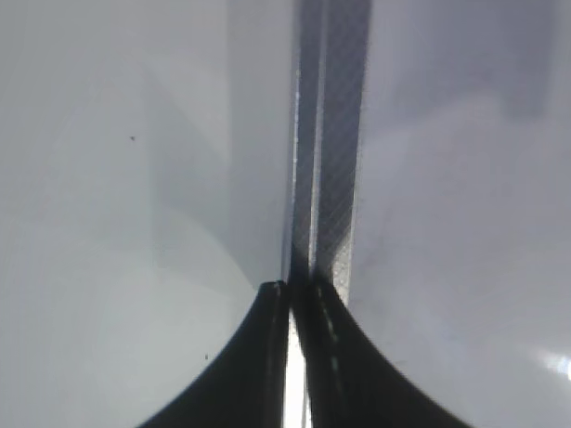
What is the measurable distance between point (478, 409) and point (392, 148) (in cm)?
8.7

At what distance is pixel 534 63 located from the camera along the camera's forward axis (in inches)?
4.52

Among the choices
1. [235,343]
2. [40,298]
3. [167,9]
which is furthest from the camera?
[40,298]

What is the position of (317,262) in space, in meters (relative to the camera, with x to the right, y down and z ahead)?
(0.008, 0.013, 0.122)

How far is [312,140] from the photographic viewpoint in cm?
11.2

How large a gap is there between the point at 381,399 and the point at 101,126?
0.310 ft

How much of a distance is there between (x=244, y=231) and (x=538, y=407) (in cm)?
10.5

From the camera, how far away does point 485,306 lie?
0.128 m

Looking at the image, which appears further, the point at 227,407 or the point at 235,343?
the point at 235,343

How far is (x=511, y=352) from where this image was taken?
13.3 centimetres

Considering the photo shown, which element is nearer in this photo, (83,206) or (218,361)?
(218,361)

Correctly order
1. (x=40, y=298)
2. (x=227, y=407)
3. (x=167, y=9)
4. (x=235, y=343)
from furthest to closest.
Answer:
1. (x=40, y=298)
2. (x=167, y=9)
3. (x=235, y=343)
4. (x=227, y=407)

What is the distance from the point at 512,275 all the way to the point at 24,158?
0.441 ft

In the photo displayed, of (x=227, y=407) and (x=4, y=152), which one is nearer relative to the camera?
(x=227, y=407)

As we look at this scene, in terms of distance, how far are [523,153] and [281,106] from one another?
0.066m

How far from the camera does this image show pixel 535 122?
120mm

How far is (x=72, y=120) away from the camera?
119 mm

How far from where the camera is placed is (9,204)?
12.5 centimetres

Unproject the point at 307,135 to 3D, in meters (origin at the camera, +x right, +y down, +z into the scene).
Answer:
(0.006, -0.020, 0.112)

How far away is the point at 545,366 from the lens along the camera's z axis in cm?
13.5

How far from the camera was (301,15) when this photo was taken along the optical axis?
10.4 cm

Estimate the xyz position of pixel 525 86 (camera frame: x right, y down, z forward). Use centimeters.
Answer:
(6.1, -3.3, 11.6)

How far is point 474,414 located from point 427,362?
1.04 inches
